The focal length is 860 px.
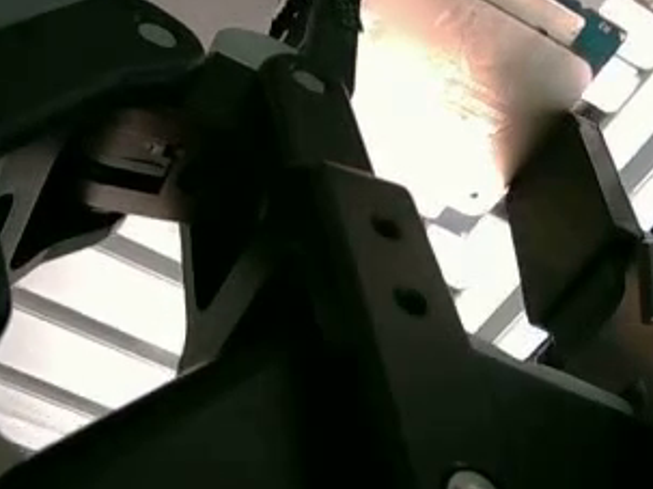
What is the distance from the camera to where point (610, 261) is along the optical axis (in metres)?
0.13

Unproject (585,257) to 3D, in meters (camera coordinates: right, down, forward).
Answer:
(0.041, 0.002, 0.132)

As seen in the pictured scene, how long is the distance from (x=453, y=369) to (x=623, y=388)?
0.04 meters

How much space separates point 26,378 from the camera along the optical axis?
1.095 ft

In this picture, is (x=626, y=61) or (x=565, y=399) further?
(x=626, y=61)

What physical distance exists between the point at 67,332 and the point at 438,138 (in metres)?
0.20

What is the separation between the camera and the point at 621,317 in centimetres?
11.5

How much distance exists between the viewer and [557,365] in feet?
0.42

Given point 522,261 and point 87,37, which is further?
point 522,261

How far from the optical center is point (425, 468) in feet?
0.22

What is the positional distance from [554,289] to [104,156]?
7.3 cm

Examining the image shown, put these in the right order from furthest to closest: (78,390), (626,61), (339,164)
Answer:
(78,390), (626,61), (339,164)

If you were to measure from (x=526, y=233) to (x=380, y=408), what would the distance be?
0.09m

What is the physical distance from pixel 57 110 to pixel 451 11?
72mm

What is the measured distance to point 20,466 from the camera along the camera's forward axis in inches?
2.66

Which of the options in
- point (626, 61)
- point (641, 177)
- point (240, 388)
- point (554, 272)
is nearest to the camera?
point (240, 388)

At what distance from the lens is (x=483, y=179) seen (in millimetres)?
160

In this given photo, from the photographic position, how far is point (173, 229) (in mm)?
286

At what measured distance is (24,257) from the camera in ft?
0.36

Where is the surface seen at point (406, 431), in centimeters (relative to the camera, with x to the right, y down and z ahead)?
(0.6, 1.5, 7.0)

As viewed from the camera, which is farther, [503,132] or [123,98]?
[503,132]

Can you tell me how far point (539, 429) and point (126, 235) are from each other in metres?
0.22

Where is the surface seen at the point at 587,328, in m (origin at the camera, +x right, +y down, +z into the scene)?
(0.039, 0.012, 0.127)
